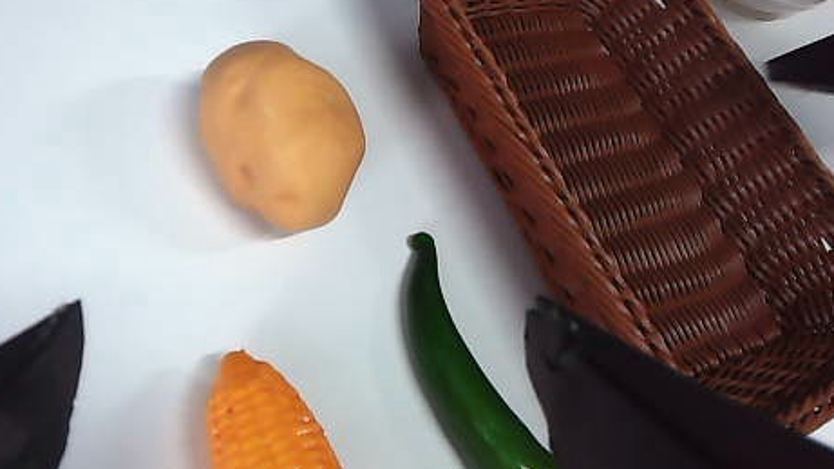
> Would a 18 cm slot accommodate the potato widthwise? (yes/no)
yes
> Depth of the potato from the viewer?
32.7 cm
